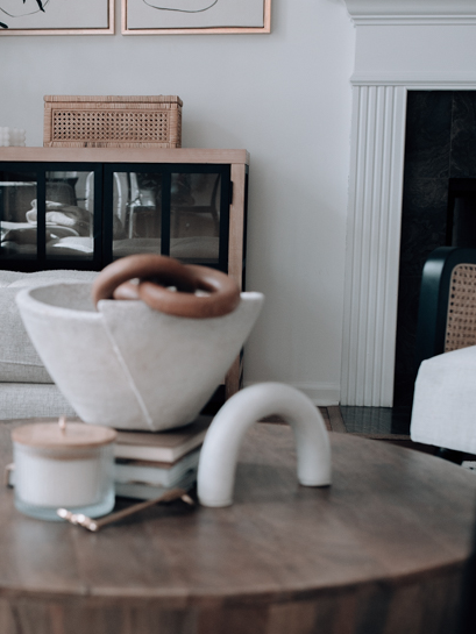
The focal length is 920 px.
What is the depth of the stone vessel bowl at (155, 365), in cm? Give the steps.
Endpoints: (15, 302), (258, 318)
Real size ≈ 26.6 cm
Size in pixels = √((258 − 15)² + (318 − 302)²) = 244 px
Depth = focal length × real size ÷ size in pixels = 920 × 26.6 ÷ 244 = 100.3 cm
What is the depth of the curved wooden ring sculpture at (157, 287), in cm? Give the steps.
Endpoints: (96, 278), (240, 299)
Real size ≈ 15.8 cm
Size in pixels = √((240 − 96)² + (299 − 278)²) = 146 px
Depth = focal length × real size ÷ size in pixels = 920 × 15.8 ÷ 146 = 99.6 cm
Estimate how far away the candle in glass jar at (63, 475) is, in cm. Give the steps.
Endpoints: (11, 467), (114, 467)
Real size ≈ 10.6 cm
Size in pixels = 114 − 11 = 103 px
Depth = focal length × real size ÷ size in pixels = 920 × 10.6 ÷ 103 = 94.7 cm
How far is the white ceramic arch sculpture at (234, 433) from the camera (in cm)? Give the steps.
Endpoints: (200, 454), (331, 454)
Real size ≈ 14.5 cm
Size in pixels = 331 − 200 = 131 px
Depth = focal length × real size ÷ size in pixels = 920 × 14.5 ÷ 131 = 101.8 cm
